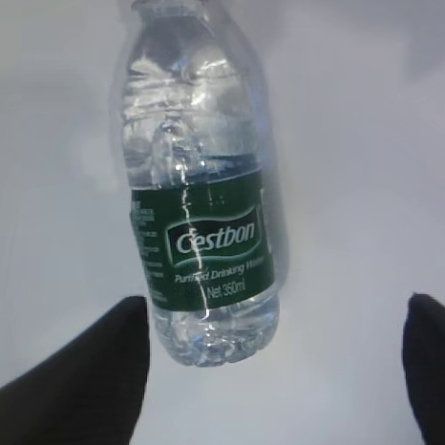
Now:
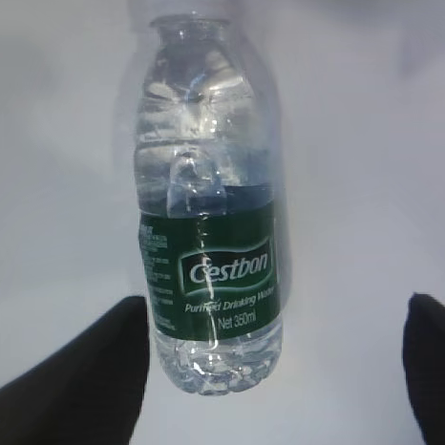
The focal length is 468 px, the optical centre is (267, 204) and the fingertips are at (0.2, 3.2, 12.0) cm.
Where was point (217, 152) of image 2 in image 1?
[199, 123]
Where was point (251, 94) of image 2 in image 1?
[234, 68]
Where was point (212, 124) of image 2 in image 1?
[193, 97]
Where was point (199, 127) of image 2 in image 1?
[180, 100]
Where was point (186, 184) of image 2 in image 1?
[169, 156]
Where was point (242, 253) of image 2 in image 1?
[227, 222]
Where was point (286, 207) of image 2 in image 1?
[280, 190]
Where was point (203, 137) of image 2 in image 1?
[185, 109]
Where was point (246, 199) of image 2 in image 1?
[230, 168]
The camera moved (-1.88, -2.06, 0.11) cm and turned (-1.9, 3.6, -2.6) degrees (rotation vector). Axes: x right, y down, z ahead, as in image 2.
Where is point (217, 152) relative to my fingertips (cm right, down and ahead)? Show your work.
Same point in image 1: (199, 123)
Lens distortion: small
Corrected for the turn = (199, 123) rotated by (1.9, -3.6, 2.6) degrees = (172, 102)
Shift in y = 102 - 152 = -50 px
Pixels from centre = 102 - 204 = -102 px
Depth = (focal length · move down - pixels from centre · move ahead) / shift = (468 · (-2.06) - (-102) · 0.11) / (-50) = (-964.08 - (-11.22)) / (-50) = -952.86 / (-50) = 19.1 cm
Right of the camera = (x - centre x) · depth / focal length = (217 - 267) · 19.1 / 468 = -2.0 cm
Down from the camera = (y - centre y) · depth / focal length = (152 - 204) · 19.1 / 468 = -2.1 cm
Offset = (right, down, depth) - fingertips = (-2.0, -2.1, 19.1) - (0.2, 3.2, 12.0) = (-2.2, -5.3, 7.1) cm
Between the fingers? no
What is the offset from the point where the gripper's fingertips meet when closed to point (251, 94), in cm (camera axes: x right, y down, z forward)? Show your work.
Same point in image 1: (234, 68)
Lens distortion: small
Corrected for the turn = (234, 68) rotated by (1.9, -3.6, 2.6) degrees = (210, 48)
Shift in y = 48 - 94 = -46 px
Pixels from centre = 48 - 204 = -156 px
Depth = (focal length · move down - pixels from centre · move ahead) / shift = (468 · (-2.06) - (-156) · 0.11) / (-46) = (-964.08 - (-17.16)) / (-46) = -946.92 / (-46) = 20.6 cm
Right of the camera = (x - centre x) · depth / focal length = (251 - 267) · 20.6 / 468 = -0.7 cm
Down from the camera = (y - centre y) · depth / focal length = (94 - 204) · 20.6 / 468 = -4.8 cm
Offset = (right, down, depth) - fingertips = (-0.7, -4.8, 20.6) - (0.2, 3.2, 12.0) = (-0.9, -8.0, 8.6) cm
Between the fingers? no
